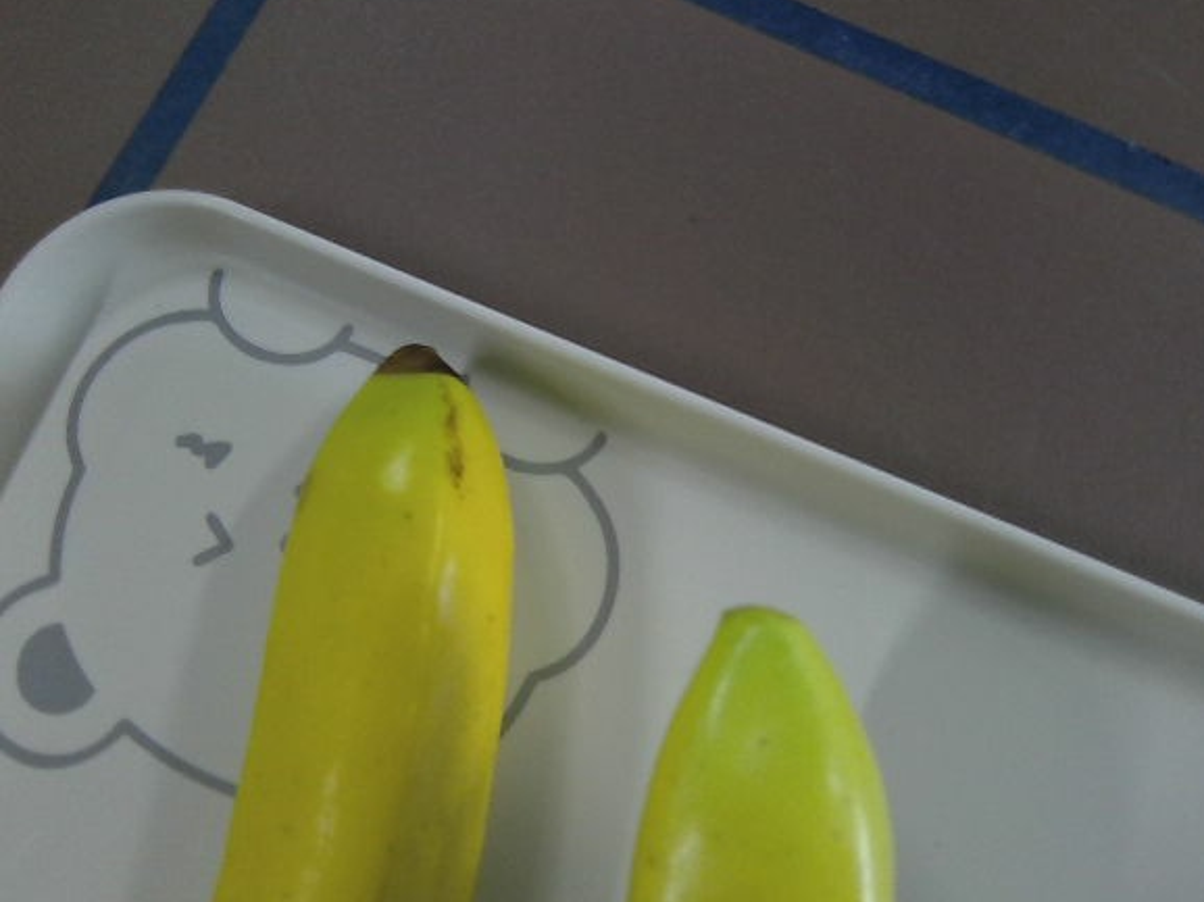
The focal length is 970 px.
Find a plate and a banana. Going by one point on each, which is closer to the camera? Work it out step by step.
Plate: pixel (1109, 753), depth ≈ 17.2 cm
Banana: pixel (363, 794), depth ≈ 14.2 cm
Compare the depths: 14.2 < 17.2
Closer to the camera: banana
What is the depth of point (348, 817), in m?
0.141
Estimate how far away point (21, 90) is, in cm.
20.5
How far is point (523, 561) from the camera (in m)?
0.181
